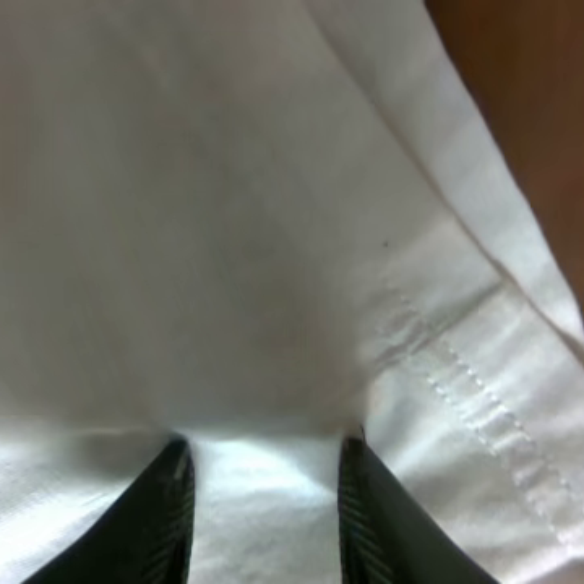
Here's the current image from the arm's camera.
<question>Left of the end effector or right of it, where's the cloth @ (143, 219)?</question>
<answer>Left</answer>
